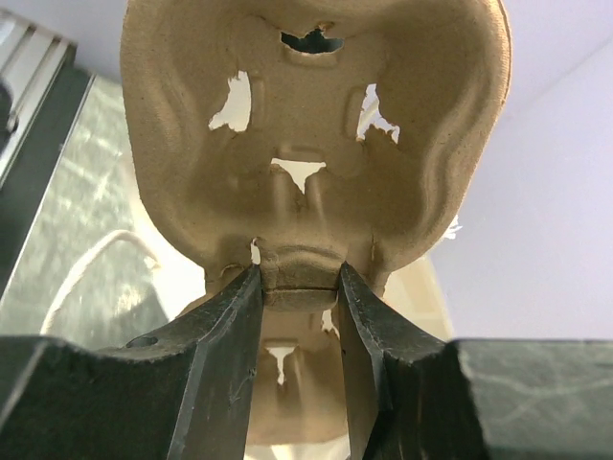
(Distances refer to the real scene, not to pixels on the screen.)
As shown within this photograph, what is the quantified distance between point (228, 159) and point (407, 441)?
0.342 ft

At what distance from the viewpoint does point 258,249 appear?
0.134m

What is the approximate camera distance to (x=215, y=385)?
79 millimetres

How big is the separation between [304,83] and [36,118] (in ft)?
1.638

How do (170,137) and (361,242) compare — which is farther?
(361,242)

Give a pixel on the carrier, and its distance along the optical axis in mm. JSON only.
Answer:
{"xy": [316, 144], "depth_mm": 135}

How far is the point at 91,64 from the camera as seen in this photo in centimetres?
57.1

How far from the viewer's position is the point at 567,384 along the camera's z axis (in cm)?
3.1

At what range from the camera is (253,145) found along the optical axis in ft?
0.431

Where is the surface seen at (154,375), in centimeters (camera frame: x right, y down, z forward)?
(-2.1, 2.0, 5.0)

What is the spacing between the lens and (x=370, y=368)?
0.062 meters

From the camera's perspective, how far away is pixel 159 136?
102 mm

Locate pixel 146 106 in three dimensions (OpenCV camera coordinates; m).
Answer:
(-0.044, -0.031, 0.097)

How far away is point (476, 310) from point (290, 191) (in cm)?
68.7

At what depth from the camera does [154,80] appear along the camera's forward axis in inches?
3.73

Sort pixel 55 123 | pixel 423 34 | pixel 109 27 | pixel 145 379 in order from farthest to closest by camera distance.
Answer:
pixel 109 27, pixel 55 123, pixel 423 34, pixel 145 379

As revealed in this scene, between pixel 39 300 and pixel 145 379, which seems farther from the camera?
pixel 39 300

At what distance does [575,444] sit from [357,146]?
0.388 ft
